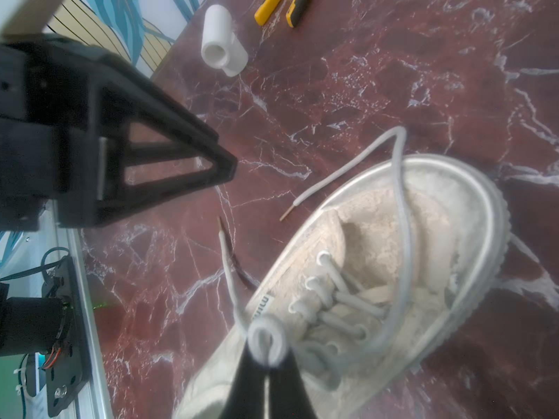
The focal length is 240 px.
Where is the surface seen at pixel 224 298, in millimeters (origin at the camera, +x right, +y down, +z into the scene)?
(-52, 78, 220)

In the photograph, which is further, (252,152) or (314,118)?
(252,152)

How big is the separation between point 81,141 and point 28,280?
1.708ft

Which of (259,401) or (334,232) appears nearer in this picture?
(259,401)

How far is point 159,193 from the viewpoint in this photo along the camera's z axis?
0.404ft

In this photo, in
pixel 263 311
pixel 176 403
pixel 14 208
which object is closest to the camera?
pixel 14 208

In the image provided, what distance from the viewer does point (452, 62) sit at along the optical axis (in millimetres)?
190

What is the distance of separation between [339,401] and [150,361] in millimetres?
212

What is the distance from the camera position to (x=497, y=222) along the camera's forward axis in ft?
0.374

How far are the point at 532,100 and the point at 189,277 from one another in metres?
0.303

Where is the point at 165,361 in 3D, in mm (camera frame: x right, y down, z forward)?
(-114, 141, 229)

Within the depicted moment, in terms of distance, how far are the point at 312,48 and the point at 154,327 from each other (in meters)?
0.334

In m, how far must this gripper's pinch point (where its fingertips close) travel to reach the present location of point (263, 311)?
0.044

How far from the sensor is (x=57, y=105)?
0.290ft

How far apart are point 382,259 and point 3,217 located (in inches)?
6.90

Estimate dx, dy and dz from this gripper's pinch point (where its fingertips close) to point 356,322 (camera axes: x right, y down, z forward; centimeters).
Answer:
(4.4, 0.3, 2.6)

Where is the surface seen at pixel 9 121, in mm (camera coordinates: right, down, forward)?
(-92, -28, 73)

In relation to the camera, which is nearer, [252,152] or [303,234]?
[303,234]

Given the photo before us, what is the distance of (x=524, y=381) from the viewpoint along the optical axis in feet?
0.422

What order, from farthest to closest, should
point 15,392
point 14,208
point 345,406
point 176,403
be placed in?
1. point 15,392
2. point 176,403
3. point 345,406
4. point 14,208

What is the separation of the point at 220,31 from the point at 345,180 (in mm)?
219

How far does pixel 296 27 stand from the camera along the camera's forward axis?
28.5cm

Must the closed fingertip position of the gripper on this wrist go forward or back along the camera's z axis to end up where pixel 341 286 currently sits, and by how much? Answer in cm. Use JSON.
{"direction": "forward", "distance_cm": 3.3}

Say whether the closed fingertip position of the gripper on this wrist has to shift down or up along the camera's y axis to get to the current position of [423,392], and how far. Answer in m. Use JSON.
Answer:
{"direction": "down", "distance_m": 0.049}

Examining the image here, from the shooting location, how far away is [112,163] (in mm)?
103

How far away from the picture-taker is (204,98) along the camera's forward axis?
331 mm

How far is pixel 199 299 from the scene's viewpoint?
0.232 meters
